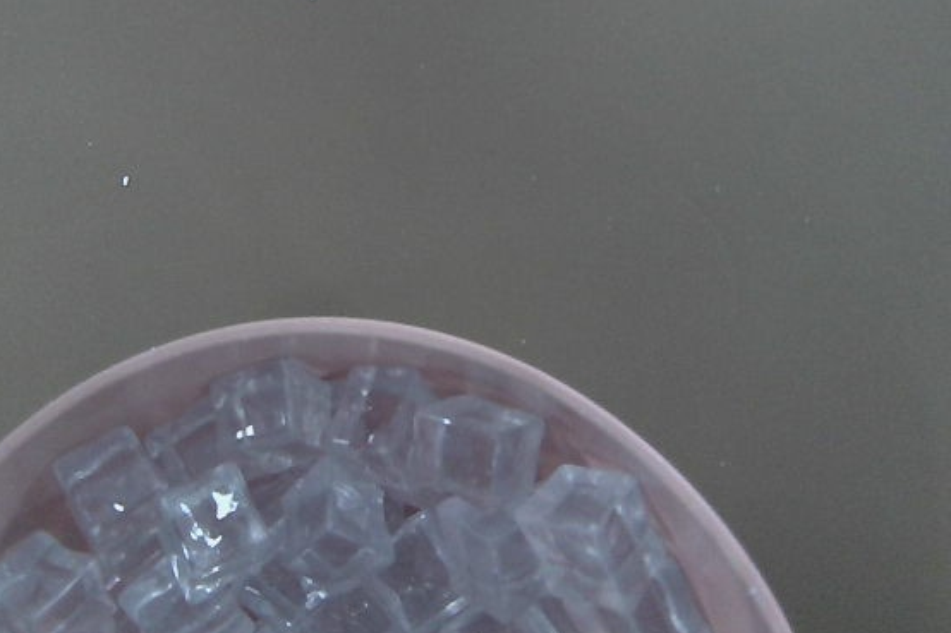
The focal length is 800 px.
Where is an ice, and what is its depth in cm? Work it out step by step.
Location: (476, 446)
Edge pixels: (414, 433), (536, 468)
Span in pixels = √((536 - 414)² + (468 - 433)²) = 127 px
Actual span ≈ 2.9 cm
Distance = focal length × actual span / span in pixels = 800 × 2.9 / 127 = 18.3 cm
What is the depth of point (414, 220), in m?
0.271
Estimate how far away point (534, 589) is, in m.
0.180
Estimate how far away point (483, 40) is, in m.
0.281
